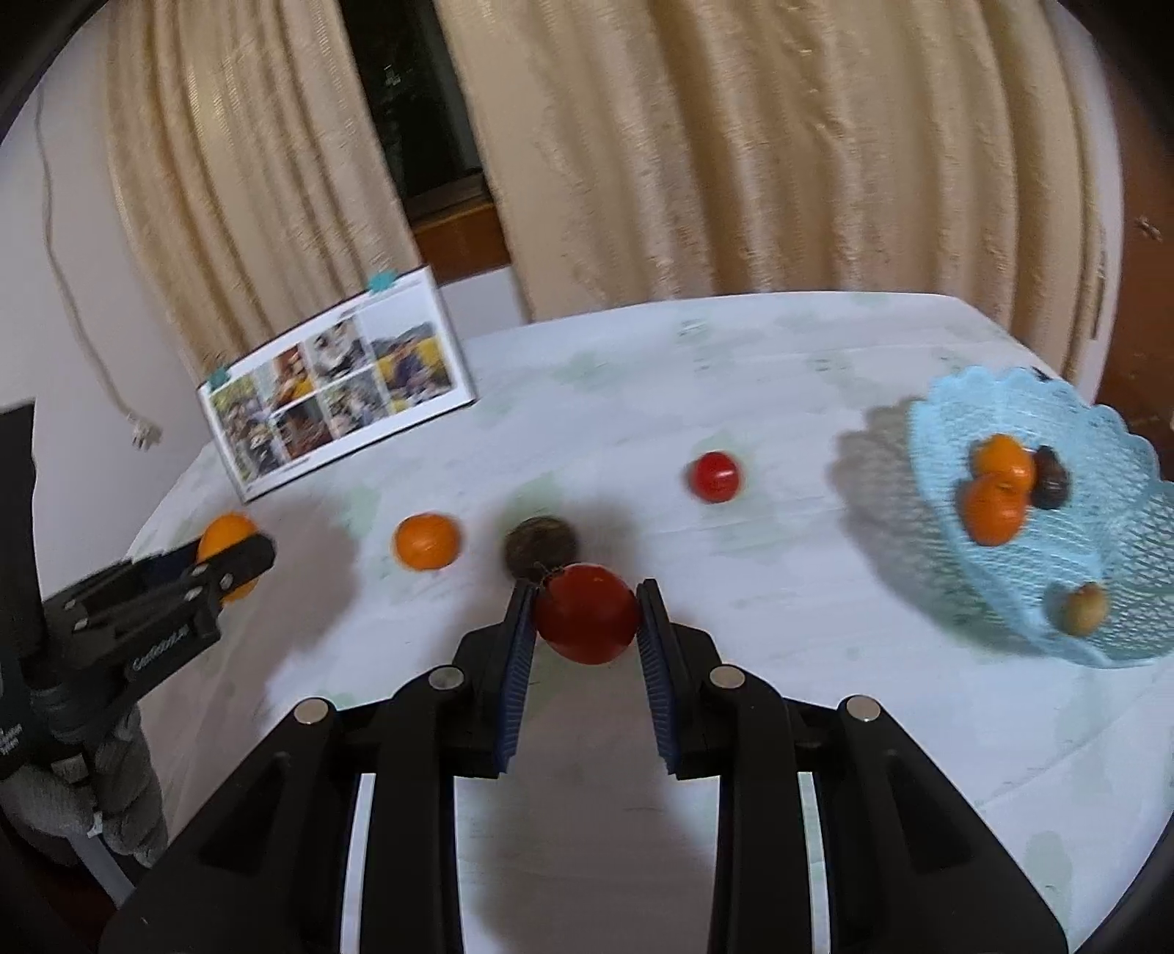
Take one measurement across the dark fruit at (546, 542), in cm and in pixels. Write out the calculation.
True span ≈ 4.2 cm
Edges: (504, 568), (573, 527)
Span in the image = √((573 − 504)² + (568 − 527)²) = 80 px
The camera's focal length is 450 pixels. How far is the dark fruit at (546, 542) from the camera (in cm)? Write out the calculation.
Distance from the camera = focal length × true span ÷ span in the image = 450 × 4.2 ÷ 80 = 23.6 cm
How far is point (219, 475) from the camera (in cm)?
48.5
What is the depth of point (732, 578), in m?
0.21
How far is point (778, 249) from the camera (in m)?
0.62
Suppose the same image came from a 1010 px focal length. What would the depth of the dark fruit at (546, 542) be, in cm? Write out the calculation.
Distance from the camera = focal length × true span ÷ span in the image = 1010 × 4.2 ÷ 80 = 53.0 cm
